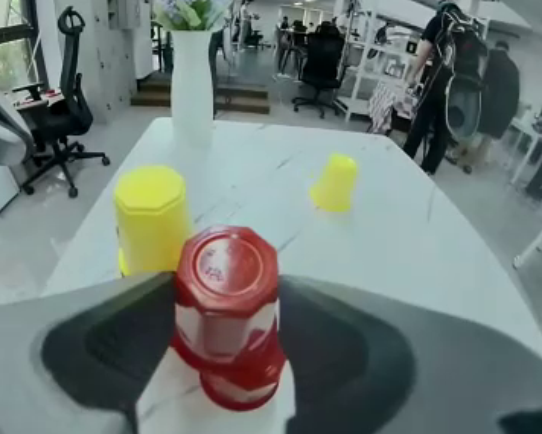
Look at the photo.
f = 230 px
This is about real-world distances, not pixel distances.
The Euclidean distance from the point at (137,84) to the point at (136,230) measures 3.284 m.
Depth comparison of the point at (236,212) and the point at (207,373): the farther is the point at (236,212).
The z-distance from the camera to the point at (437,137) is 1.769 m.
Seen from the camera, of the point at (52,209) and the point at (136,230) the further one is the point at (52,209).
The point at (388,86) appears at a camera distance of 1.946 m.
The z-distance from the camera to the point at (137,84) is 2.373 m.
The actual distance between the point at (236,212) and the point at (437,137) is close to 2.173 m.
